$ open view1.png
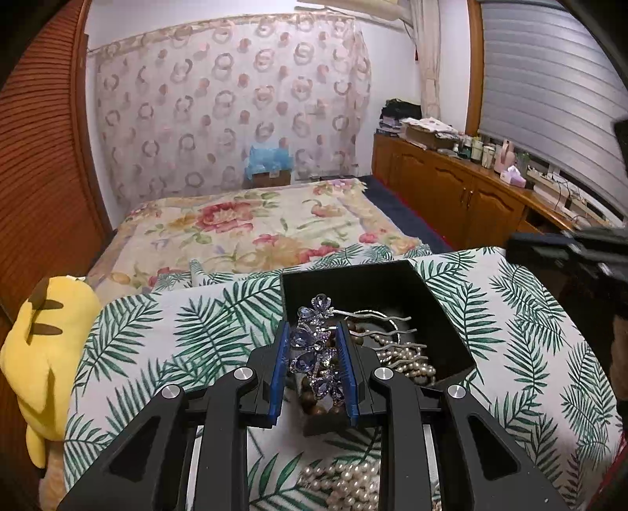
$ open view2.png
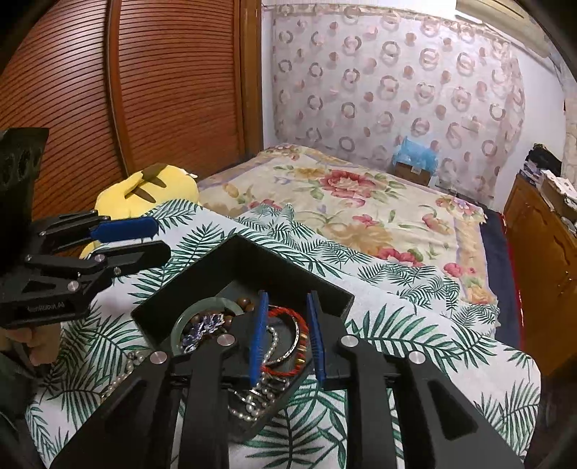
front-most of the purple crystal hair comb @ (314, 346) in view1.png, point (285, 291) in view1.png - The purple crystal hair comb @ (314, 346) in view1.png.
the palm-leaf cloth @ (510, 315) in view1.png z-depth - 23.5 centimeters.
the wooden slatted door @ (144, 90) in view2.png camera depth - 57.2 centimeters.
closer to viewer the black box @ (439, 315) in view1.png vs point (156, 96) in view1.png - The black box @ (439, 315) in view1.png.
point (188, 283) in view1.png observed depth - 63.8 centimeters.
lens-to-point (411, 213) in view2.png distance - 85.9 centimeters.
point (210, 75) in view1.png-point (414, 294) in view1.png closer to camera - Point (414, 294) in view1.png.
